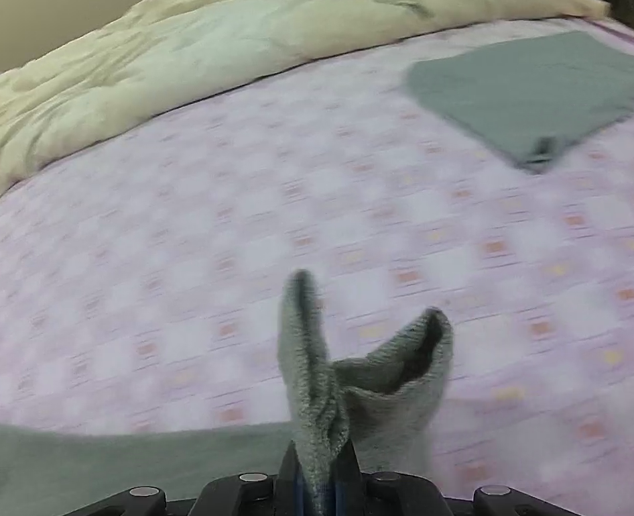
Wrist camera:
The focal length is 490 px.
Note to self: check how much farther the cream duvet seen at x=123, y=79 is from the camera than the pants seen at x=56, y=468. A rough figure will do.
About 572 mm
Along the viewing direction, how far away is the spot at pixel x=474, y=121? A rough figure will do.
About 545 mm
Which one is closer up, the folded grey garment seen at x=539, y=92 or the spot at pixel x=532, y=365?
The spot at pixel x=532, y=365
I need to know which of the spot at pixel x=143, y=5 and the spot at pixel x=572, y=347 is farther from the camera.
The spot at pixel x=143, y=5
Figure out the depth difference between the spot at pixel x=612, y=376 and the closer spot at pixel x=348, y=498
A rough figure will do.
About 202 mm
